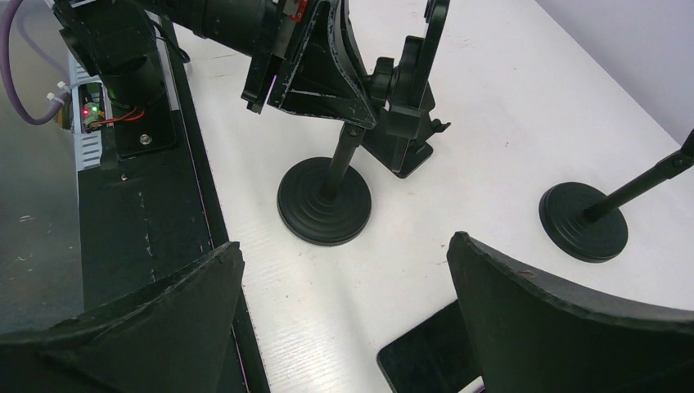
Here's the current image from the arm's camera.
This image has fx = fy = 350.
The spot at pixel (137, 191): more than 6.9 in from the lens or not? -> yes
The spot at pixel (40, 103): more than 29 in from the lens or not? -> no
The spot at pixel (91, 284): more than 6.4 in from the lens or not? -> yes
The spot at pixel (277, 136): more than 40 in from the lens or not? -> no
